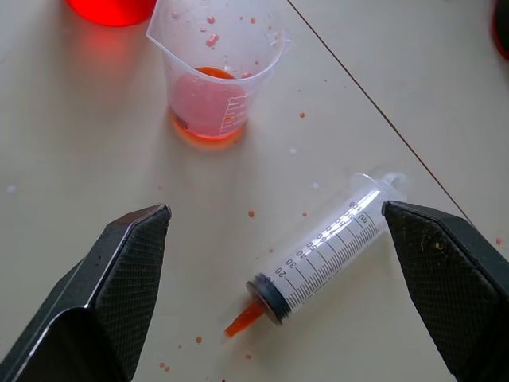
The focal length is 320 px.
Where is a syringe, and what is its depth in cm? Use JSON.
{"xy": [280, 290], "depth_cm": 21.0}
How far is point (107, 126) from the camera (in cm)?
24.6
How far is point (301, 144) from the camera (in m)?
0.275
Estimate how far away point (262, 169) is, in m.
0.261
